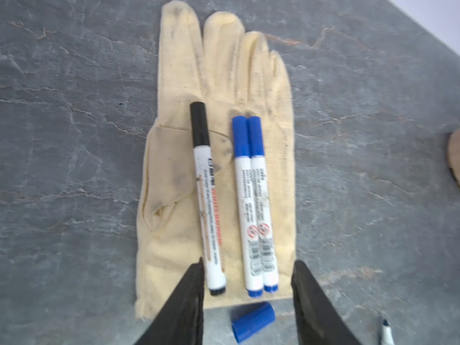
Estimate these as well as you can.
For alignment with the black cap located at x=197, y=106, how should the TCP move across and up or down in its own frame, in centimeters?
3.5 centimeters to the left / 4.7 centimeters up.
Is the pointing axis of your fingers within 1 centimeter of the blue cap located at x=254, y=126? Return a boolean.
False
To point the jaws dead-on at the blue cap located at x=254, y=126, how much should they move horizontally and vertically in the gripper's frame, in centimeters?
1.2 centimeters to the right / 2.8 centimeters up.
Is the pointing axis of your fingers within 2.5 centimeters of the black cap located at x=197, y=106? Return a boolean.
False
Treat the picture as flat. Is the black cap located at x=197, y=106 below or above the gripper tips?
Above.
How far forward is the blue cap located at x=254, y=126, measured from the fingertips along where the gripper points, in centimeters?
Roughly 11.5 centimeters.
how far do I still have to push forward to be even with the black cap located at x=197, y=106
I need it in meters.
Roughly 0.107 meters.
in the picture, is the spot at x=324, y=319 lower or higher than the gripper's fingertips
Lower.
